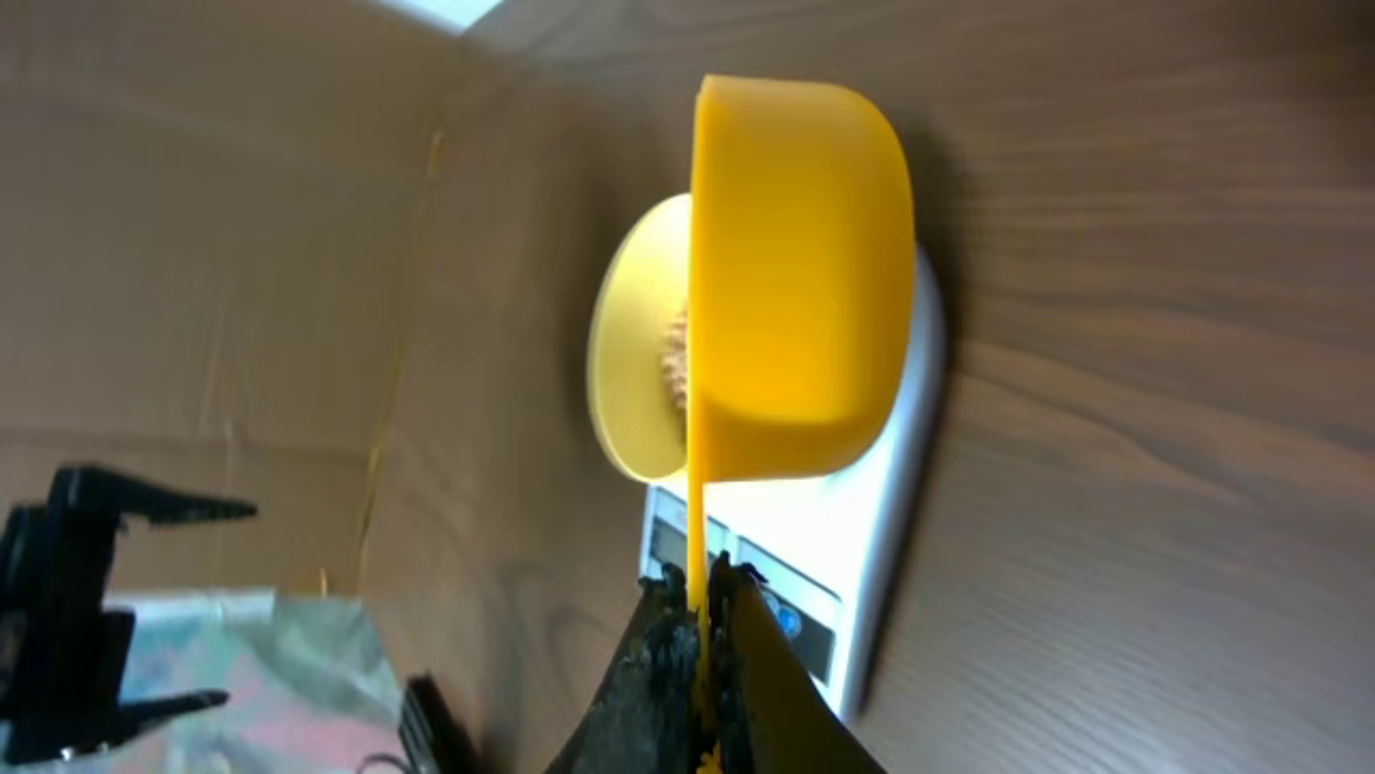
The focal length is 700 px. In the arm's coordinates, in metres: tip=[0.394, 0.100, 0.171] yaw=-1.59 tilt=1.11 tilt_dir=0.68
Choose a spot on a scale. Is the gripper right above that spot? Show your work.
Scale: at (813, 527)
Going straight down, the gripper lands at: (1179, 631)
Gap right in the picture ~ -0.119 m
Gap up in the picture ~ 0.040 m
Picture right, in the arm's axes = (cos(yaw), sin(yaw)) = (cos(-1.59), sin(-1.59)) = (-0.019, -1.000)
Picture up, in the arm's axes = (-sin(yaw), cos(yaw)) = (1.000, -0.019)
Move = gap right * picture right + gap up * picture up = -0.119 * (-0.019, -1.000) + 0.040 * (1.000, -0.019) = (0.042, 0.118) m
New position = tip + move = (0.394, 0.100) + (0.042, 0.118) = (0.436, 0.218) m
Length of the move = sqrt(0.042**2 + 0.118**2) = 0.125 m
Lined up (within 0.02 m)? 0.125 >= 0.02, so no
